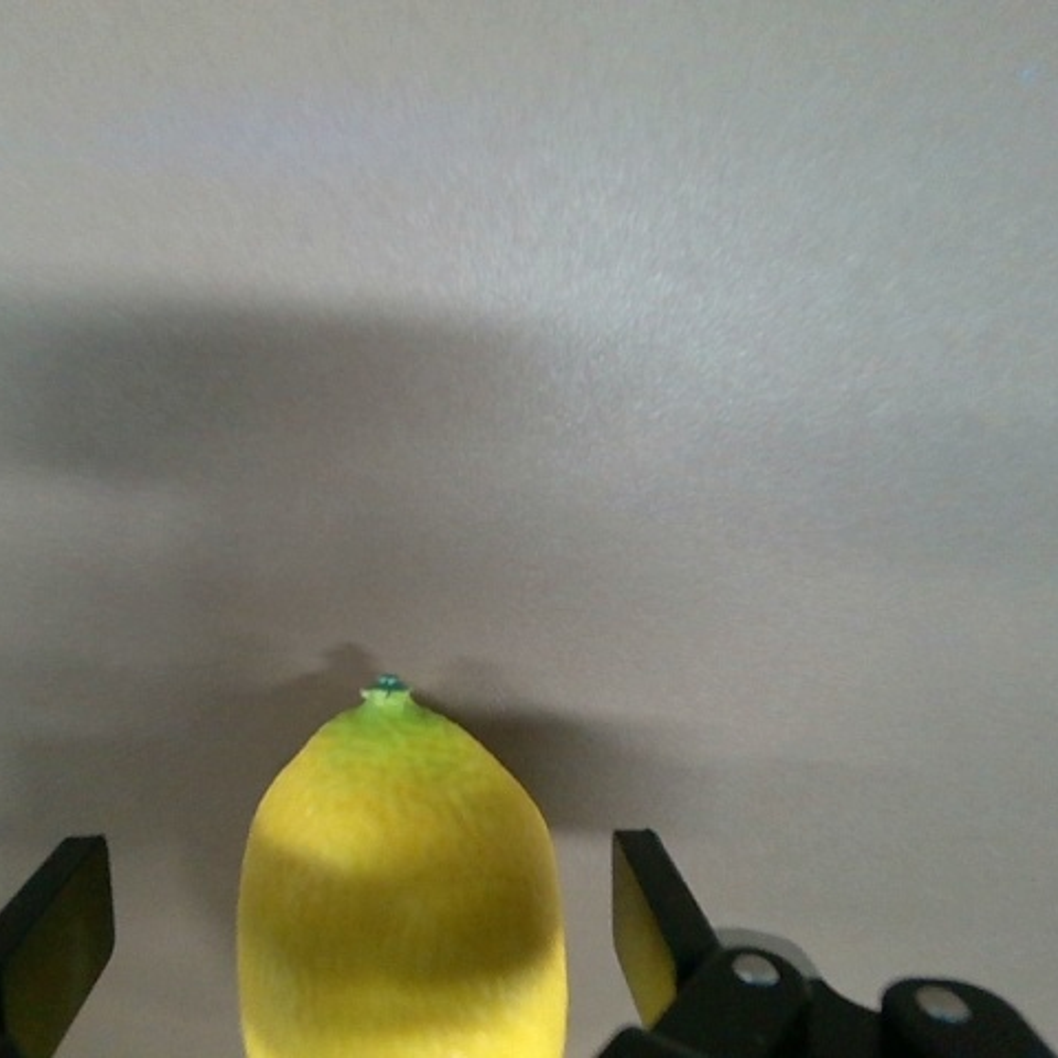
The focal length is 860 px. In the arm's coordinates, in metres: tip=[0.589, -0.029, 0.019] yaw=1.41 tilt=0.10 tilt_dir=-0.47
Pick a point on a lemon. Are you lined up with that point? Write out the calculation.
Lemon: pixel (402, 935)
Going straight down, the gripper lands at: (363, 843)
Gap right in the image ~ 0.010 m
Gap up in the image ~ 0.008 m, ignoring height (the point only appears below the landing spot because of the viewpoint)
Image right, in the arm's axes = (cos(yaw), sin(yaw)) = (cos(1.41), sin(1.41)) = (0.160, 0.987)
Image up, in the arm's axes = (-sin(yaw), cos(yaw)) = (-0.987, 0.160)
Move = gap right * image right + gap up * image up = 0.010 * (0.160, 0.987) + 0.008 * (-0.987, 0.160) = (-0.006, 0.011) m
Target = tip + move = (0.589, -0.029) + (-0.006, 0.011) = (0.583, -0.018) m
Distance to move = sqrt((-0.006)**2 + 0.011**2) = 0.013 m
Lined up (within 0.02 m)? 0.013 < 0.02, so yes
